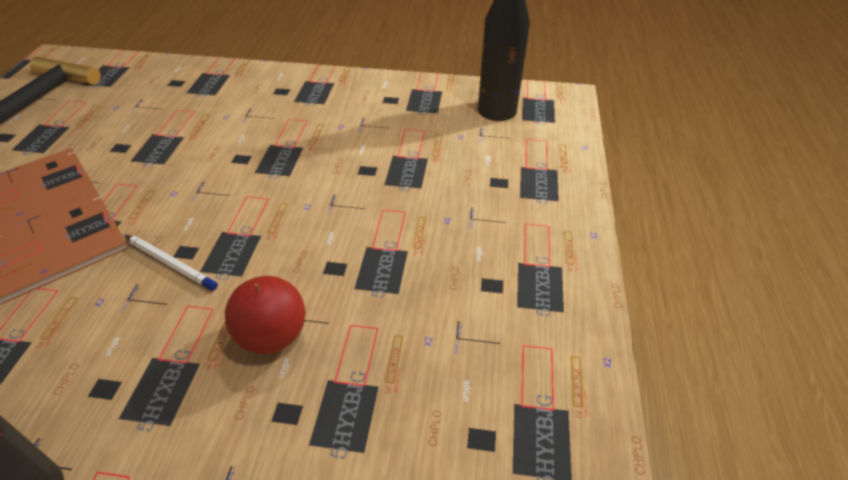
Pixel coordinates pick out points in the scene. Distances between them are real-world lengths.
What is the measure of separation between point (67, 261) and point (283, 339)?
288 millimetres

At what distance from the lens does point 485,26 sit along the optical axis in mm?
742

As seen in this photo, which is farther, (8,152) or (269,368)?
(8,152)

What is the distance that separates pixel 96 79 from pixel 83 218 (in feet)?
1.130

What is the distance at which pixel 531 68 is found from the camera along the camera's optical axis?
2.461m

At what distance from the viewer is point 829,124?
2169 millimetres

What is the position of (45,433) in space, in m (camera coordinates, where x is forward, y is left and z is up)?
(0.485, 0.329, -0.168)

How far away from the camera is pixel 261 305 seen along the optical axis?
49.9 cm

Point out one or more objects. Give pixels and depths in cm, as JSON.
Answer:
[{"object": "hammer", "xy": [45, 83], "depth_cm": 85.2}]

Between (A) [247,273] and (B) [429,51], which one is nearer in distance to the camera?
(A) [247,273]

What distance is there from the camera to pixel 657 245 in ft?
5.614

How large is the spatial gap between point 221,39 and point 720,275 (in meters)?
2.333

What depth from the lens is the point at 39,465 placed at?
419 mm

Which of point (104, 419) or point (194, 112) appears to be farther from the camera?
point (194, 112)

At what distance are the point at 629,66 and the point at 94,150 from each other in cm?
228.2

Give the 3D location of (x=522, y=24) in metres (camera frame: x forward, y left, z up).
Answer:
(0.723, -0.128, 0.279)

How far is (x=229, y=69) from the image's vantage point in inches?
36.29

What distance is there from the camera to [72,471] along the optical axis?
46.2cm
